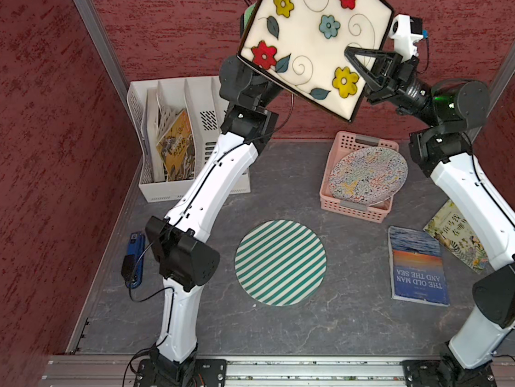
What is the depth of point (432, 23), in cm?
92.1
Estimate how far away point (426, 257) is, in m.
0.944
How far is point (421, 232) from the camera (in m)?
0.985
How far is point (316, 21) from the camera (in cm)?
50.0
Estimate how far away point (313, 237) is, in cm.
98.0
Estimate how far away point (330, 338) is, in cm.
81.4
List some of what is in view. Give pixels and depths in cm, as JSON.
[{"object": "green white striped round plate", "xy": [279, 263], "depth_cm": 92.3}, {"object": "white booklet in organiser", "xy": [153, 120], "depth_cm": 94.7}, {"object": "aluminium base rail", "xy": [361, 378], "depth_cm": 77.0}, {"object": "blue old man sea book", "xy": [418, 273], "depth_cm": 90.6}, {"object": "pink perforated plastic basket", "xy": [345, 143], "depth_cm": 117.4}, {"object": "children's picture book", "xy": [442, 227], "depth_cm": 100.1}]
